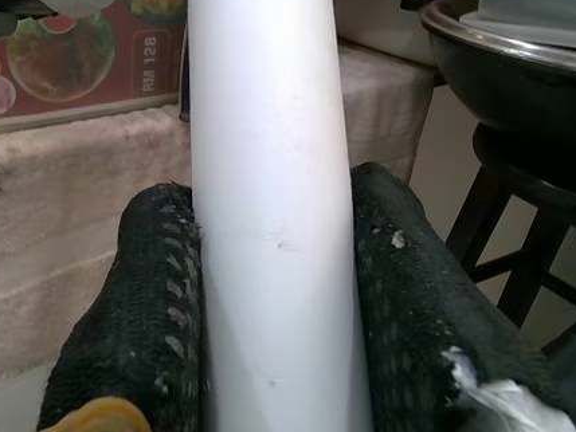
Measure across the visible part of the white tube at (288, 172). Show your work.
Actual size ~ 2.4 cm
Opposite edges: (193, 176), (348, 171)
Apparent size = sqrt((348 - 193)**2 + (176 - 171)**2) = 155 px
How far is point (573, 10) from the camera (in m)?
0.47
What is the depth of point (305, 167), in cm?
8.0
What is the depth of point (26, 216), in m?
0.45
